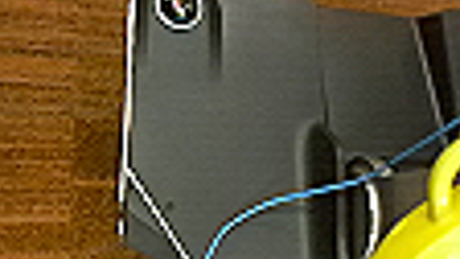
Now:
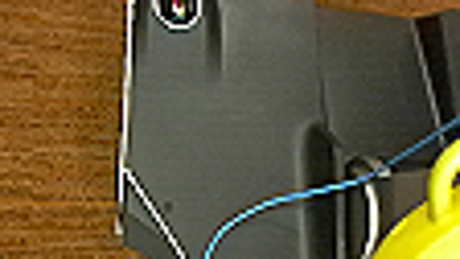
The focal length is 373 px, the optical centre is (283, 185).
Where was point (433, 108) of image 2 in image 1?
[433, 107]
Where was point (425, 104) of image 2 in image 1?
[425, 104]
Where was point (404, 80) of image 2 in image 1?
[405, 80]
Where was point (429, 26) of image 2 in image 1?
[429, 26]
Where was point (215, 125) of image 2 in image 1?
[218, 129]
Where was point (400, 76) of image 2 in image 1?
[401, 76]
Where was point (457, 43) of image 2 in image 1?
[459, 43]
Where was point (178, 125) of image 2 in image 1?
[182, 129]
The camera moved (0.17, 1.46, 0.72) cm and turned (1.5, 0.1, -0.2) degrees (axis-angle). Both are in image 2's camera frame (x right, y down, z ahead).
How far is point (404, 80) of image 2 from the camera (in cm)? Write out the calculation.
Match in image 1: (405, 80)
Lens distortion: small
Corrected for the turn = (405, 80) rotated by (-1.5, -0.1, 0.2) degrees = (404, 91)
Parallax in y = 91 - 80 = 11 px
Pixels from centre = 91 - 185 = -94 px
Depth = (focal length * move down - pixels from centre * move ahead) / parallax = (373 * 1.46 - (-94) * 0.72) / 11 = (544.58 - (-67.68)) / 11 = 612.26 / 11 = 55.7 cm
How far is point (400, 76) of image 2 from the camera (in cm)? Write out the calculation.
Match in image 1: (401, 76)
Lens distortion: small
Corrected for the turn = (401, 76) rotated by (-1.5, -0.1, 0.2) degrees = (400, 87)
Parallax in y = 87 - 76 = 11 px
Pixels from centre = 87 - 185 = -98 px
Depth = (focal length * move down - pixels from centre * move ahead) / parallax = (373 * 1.46 - (-98) * 0.72) / 11 = (544.58 - (-70.56)) / 11 = 615.14 / 11 = 55.9 cm
